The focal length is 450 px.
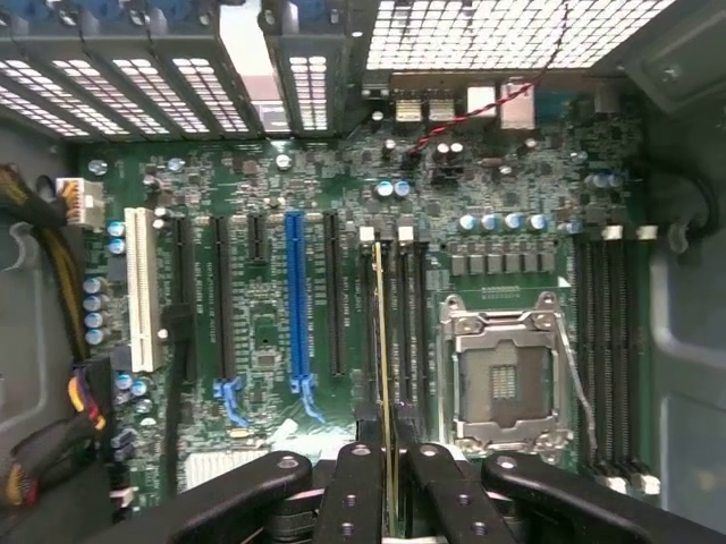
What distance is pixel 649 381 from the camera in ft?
0.869

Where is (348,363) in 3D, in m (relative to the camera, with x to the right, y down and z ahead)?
(-0.007, 0.049, 0.254)

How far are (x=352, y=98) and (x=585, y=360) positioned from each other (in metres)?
0.201

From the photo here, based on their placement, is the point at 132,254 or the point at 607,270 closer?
the point at 132,254

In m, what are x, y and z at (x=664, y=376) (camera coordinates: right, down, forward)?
(0.177, 0.058, 0.259)

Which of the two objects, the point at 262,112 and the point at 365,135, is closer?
the point at 262,112

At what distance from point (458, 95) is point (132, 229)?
0.187 m

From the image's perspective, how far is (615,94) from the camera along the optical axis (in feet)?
0.782

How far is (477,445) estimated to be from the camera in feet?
0.839

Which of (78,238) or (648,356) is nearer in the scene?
(78,238)

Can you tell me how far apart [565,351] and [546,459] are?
0.065 m

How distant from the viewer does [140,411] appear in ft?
0.803

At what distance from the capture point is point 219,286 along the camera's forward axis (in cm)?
24.3

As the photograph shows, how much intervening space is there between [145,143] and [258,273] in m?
0.095

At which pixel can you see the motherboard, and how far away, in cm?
[267, 193], 24.9 cm

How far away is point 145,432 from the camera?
9.76 inches

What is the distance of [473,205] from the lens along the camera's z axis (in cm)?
25.7

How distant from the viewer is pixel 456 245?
25.5 centimetres
